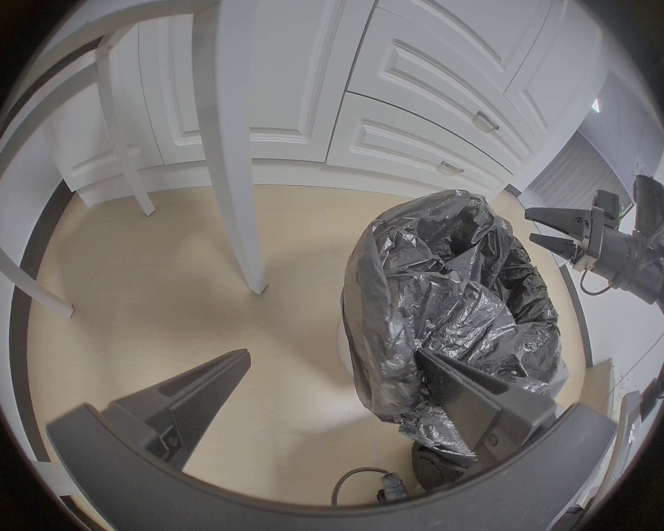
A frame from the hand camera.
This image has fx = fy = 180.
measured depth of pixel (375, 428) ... 24 cm
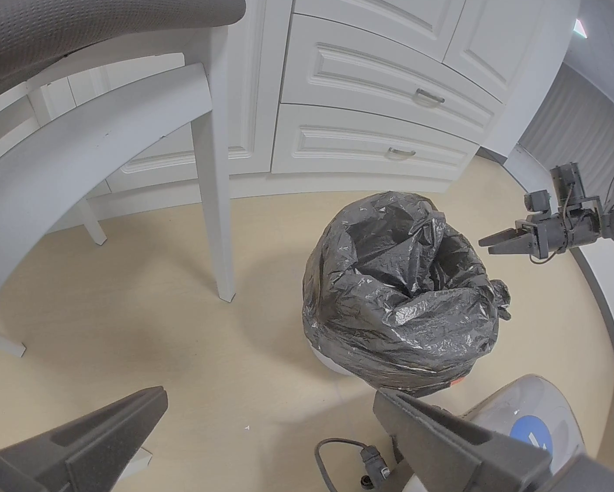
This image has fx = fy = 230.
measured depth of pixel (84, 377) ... 24 cm
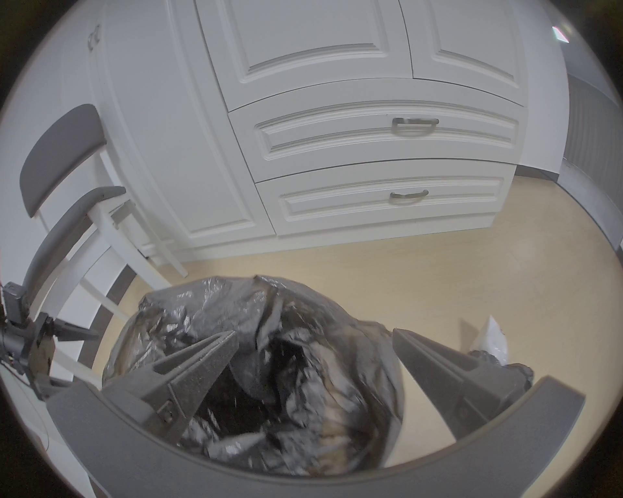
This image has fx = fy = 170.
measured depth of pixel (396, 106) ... 26 cm
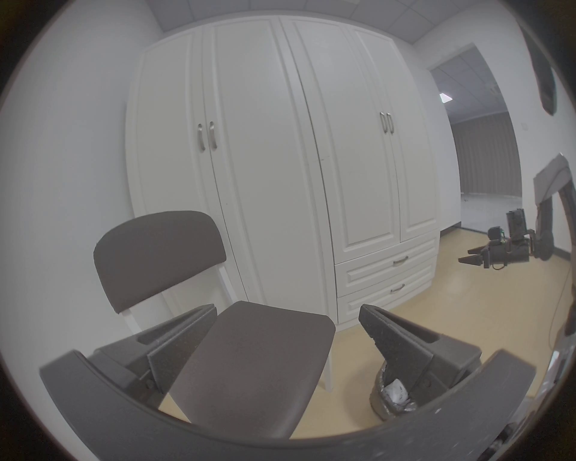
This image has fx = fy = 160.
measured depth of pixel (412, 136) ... 61 cm
